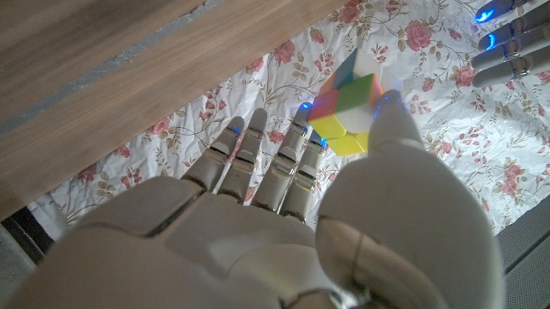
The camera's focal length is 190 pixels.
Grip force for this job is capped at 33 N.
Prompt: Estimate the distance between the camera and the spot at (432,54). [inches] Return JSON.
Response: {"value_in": 20.9}

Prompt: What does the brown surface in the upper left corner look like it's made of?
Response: It looks like wood or a wood-effect board.

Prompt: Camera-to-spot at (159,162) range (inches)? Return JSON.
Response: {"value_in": 19.5}

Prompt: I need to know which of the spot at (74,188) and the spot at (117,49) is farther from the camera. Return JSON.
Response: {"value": "spot at (74,188)"}

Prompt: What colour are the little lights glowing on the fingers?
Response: Blue.

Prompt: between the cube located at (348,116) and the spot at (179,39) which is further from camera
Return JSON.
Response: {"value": "spot at (179,39)"}

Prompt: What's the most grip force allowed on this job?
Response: 33 N.

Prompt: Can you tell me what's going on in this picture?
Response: A grey robotic hand reaches toward a colourful puzzle cube over a rose-patterned cloth, with the fingertips of another robotic hand visible at the upper right.

